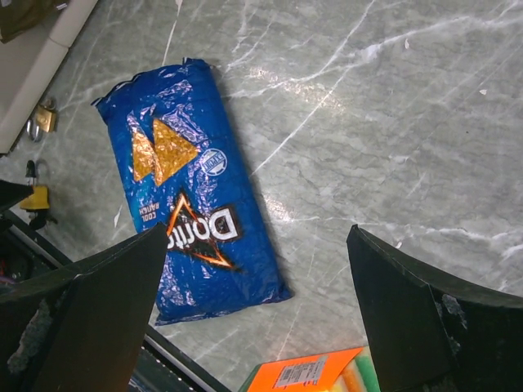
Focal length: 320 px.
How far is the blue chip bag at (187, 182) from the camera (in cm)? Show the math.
Real size ≈ 28.7 cm
Endpoints: (155, 70), (224, 313)
Size in pixels = √((224 - 155)² + (313 - 70)²) = 253 px
Distance from the camera = focal length × real size / size in pixels = 320 × 28.7 / 253 = 36.3 cm
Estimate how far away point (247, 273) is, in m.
0.347
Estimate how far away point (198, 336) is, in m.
0.426
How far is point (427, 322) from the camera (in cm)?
7.5
